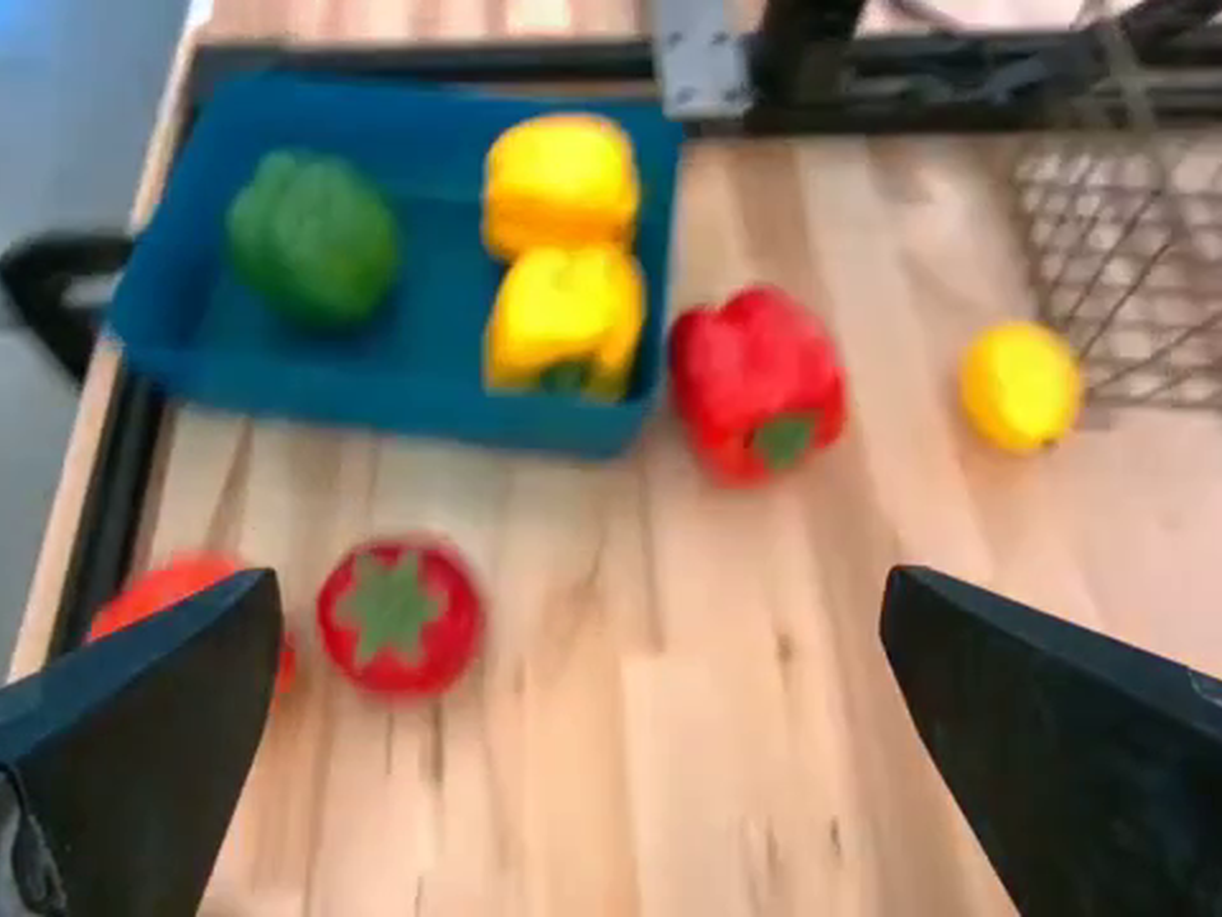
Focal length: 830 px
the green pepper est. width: 8.3 centimetres
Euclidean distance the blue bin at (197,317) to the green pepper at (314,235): 9.7 centimetres
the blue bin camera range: 43.9 centimetres
